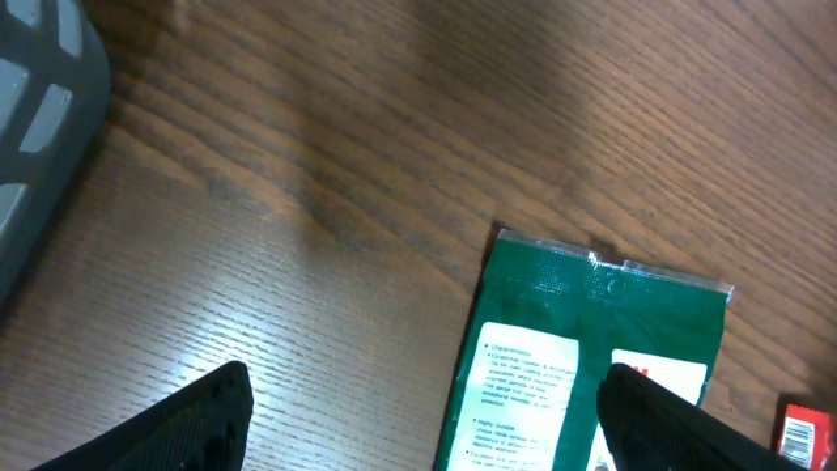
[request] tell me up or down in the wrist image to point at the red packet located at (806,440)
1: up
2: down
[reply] 2
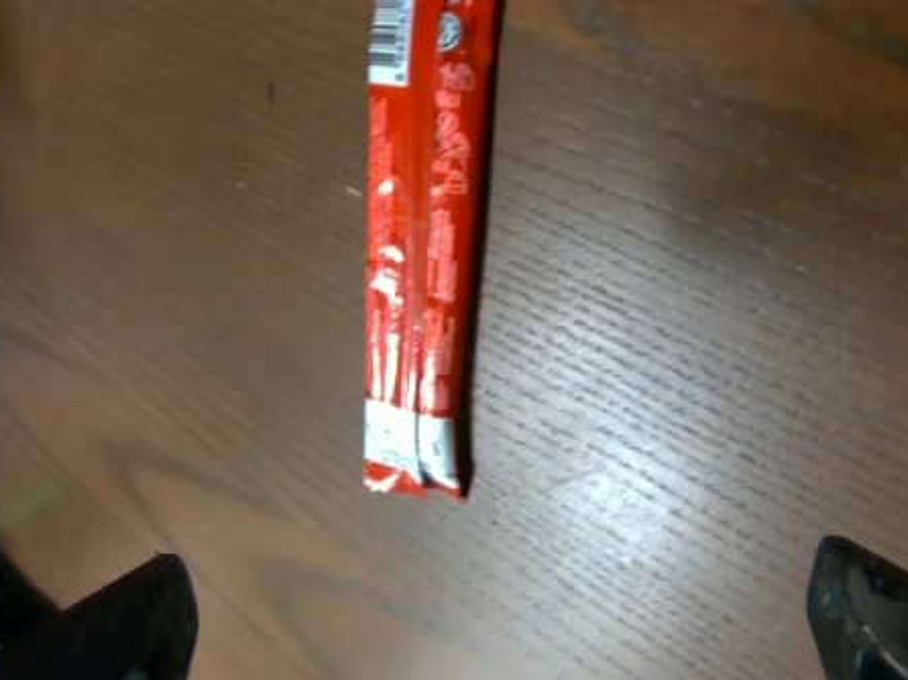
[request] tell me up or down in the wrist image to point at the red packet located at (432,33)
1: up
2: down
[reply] 1
